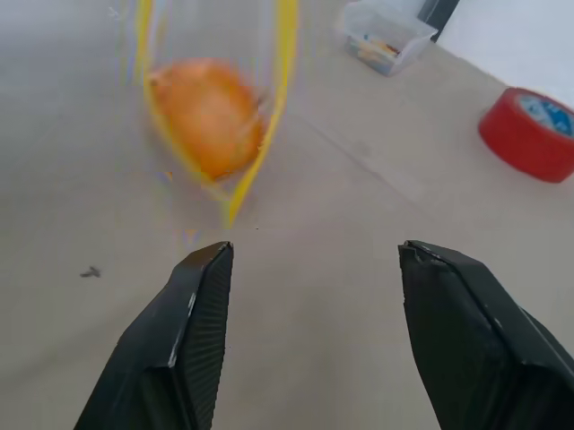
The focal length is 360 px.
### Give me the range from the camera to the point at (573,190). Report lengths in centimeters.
Approximately 36.7 centimetres.

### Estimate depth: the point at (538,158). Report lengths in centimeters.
Approximately 35.0 centimetres.

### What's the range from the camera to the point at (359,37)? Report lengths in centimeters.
Approximately 43.8 centimetres.

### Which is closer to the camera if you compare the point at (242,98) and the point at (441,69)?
The point at (242,98).

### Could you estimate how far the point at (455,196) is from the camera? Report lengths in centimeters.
Approximately 29.9 centimetres.

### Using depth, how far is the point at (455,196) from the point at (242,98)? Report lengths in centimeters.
Approximately 19.9 centimetres.

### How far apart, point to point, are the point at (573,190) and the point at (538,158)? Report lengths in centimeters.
Approximately 6.1 centimetres.

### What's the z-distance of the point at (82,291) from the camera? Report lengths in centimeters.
Approximately 16.0 centimetres.

